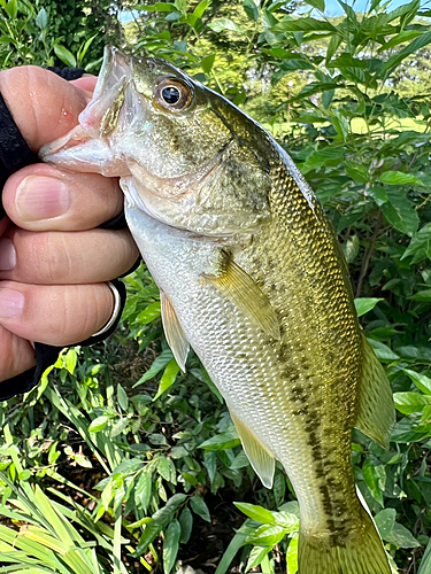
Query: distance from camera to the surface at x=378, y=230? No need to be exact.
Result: 0.68 m
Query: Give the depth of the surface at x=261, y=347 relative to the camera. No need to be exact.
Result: 0.45 m
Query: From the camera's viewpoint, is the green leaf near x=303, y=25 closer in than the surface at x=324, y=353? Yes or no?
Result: no
